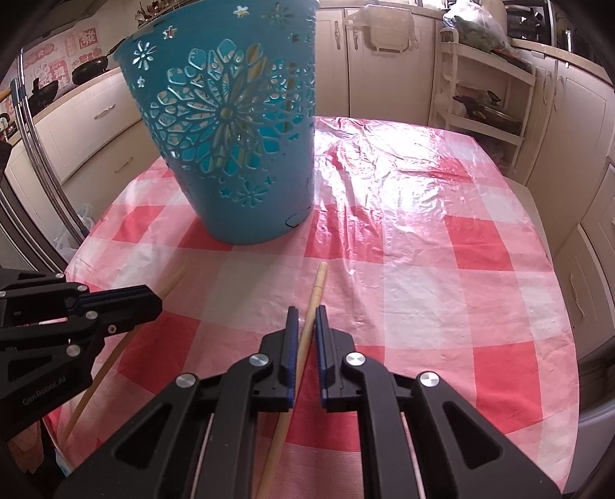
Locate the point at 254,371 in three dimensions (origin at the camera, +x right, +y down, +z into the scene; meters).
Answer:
(-0.018, 0.038, 0.071)

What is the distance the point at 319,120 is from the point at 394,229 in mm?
229

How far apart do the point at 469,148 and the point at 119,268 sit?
41.1 cm

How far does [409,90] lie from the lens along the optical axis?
845 mm

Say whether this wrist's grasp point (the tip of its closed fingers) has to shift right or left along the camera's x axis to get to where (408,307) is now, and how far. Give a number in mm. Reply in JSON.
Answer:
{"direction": "right", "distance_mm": 54}

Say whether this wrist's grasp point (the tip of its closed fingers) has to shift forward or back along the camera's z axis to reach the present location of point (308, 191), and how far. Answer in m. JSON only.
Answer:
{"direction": "forward", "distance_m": 0.029}

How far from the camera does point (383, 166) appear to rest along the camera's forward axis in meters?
0.208

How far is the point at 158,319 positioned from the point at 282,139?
0.434 feet

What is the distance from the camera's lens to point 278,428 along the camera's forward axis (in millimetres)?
87

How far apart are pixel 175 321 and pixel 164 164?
0.263 m

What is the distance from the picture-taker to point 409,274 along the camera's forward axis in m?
0.132

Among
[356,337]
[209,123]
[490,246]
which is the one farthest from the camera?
[490,246]

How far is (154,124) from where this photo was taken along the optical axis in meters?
0.086

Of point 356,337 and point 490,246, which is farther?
point 490,246

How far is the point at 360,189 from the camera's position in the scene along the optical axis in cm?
18.8

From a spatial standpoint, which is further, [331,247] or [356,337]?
[331,247]

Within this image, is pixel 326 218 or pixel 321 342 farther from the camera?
pixel 326 218

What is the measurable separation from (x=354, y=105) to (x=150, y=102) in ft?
3.900

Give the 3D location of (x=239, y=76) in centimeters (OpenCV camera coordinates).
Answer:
(-2.9, -7.6, 7.5)

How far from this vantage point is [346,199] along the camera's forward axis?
181mm

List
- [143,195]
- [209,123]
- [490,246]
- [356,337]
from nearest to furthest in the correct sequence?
[209,123] < [356,337] < [490,246] < [143,195]

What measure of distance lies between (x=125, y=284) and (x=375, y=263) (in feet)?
0.618

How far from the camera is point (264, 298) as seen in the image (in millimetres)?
133

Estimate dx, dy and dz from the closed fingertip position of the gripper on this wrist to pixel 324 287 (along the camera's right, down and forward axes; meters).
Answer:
(0.009, -0.020, 0.004)

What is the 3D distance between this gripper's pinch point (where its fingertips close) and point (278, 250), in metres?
0.053

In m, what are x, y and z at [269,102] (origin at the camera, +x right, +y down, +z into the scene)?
(-0.017, -0.072, 0.092)

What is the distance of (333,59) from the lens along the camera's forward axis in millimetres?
802
